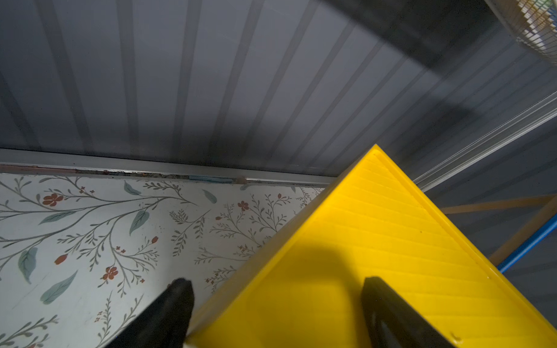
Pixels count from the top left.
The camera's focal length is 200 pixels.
### I want to know how far the spot at pixel 134,144 is from the camera. In millimetres, please.
307 mm

### How far is the spot at pixel 259,70 from where the picture was taken (millimetres)?
262 mm

### Where along the depth axis is the spot at pixel 438,163, counting from the camera (millimetres)?
647 mm

### How far is it from the spot at pixel 84,188 over to the spot at pixel 438,163 (millimetres)?
845 mm

### I want to know how far the spot at pixel 500,34 is from the camera. In millimetres, please.
309 mm

### The spot at pixel 329,278 — depth (millimetres)?
90 mm

